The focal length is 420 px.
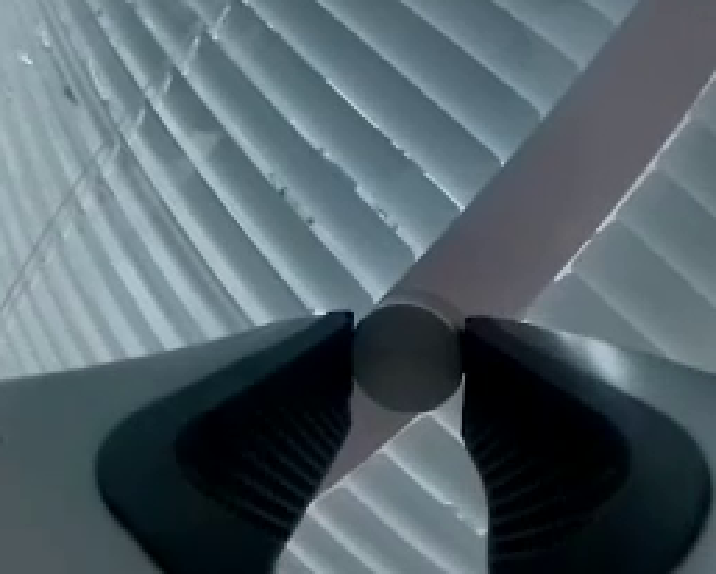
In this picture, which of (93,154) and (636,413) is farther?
(93,154)

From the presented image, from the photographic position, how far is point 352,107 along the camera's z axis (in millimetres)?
154

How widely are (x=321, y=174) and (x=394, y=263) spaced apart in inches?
1.77

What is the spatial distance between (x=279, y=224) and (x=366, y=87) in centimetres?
6.5

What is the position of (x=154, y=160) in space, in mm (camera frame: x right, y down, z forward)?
(-101, -55, 194)

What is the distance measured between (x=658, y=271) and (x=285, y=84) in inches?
6.22

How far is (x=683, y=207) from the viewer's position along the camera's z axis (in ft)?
0.36

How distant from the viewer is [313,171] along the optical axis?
164 millimetres

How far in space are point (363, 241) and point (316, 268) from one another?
22 mm

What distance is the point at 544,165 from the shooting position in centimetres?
10.7

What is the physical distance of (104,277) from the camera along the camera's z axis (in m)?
0.21

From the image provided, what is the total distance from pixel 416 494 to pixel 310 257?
93 millimetres

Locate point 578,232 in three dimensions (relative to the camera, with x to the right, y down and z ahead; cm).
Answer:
(6.1, -1.2, 11.0)

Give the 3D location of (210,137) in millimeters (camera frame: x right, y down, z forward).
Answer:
(-68, -63, 180)

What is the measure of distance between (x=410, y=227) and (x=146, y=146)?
0.14 m

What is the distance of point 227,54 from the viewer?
0.565 feet

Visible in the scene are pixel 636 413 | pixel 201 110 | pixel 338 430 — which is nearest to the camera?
pixel 636 413

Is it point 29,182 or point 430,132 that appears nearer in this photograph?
point 430,132

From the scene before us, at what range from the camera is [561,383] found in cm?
7.5

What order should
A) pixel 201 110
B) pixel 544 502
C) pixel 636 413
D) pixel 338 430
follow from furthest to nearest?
pixel 201 110 → pixel 338 430 → pixel 544 502 → pixel 636 413

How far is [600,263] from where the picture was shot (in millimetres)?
121

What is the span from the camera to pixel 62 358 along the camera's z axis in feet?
0.75

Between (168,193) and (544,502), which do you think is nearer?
(544,502)
